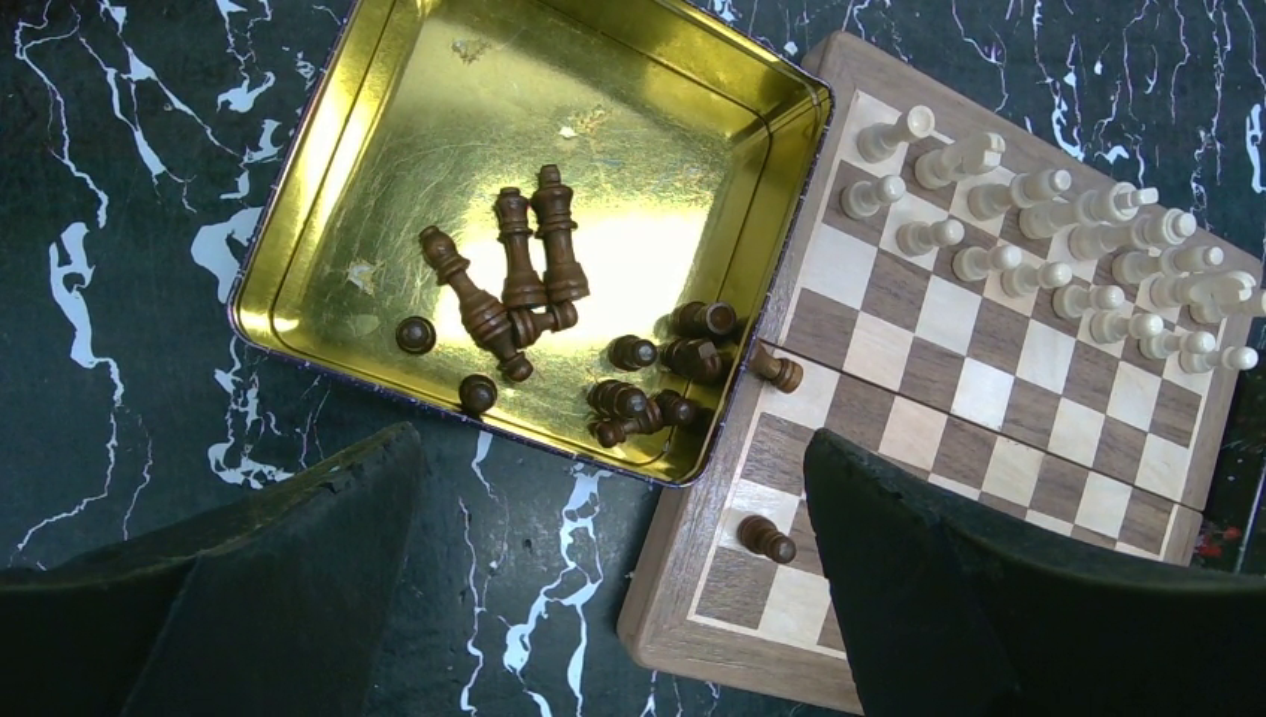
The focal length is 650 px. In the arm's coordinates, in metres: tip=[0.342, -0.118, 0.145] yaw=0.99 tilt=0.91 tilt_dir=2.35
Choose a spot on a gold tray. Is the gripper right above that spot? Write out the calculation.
Gold tray: at (450, 120)
Spot straight below the gripper: (535, 408)
Offset right in the image ≈ -0.035 m
Offset up in the image ≈ 0.116 m
Image right, in the arm's axes = (cos(yaw), sin(yaw)) = (cos(0.99), sin(0.99)) = (0.549, 0.836)
Image up, in the arm's axes = (-sin(yaw), cos(yaw)) = (-0.836, 0.549)
Move = offset right * image right + offset up * image up = -0.035 * (0.549, 0.836) + 0.116 * (-0.836, 0.549) = (-0.116, 0.034) m
New position = tip + move = (0.342, -0.118) + (-0.116, 0.034) = (0.226, -0.084) m
Length of the move = sqrt((-0.116)^2 + 0.034^2) = 0.121 m
Lined up (within 0.02 m)? 0.121 >= 0.02, so no
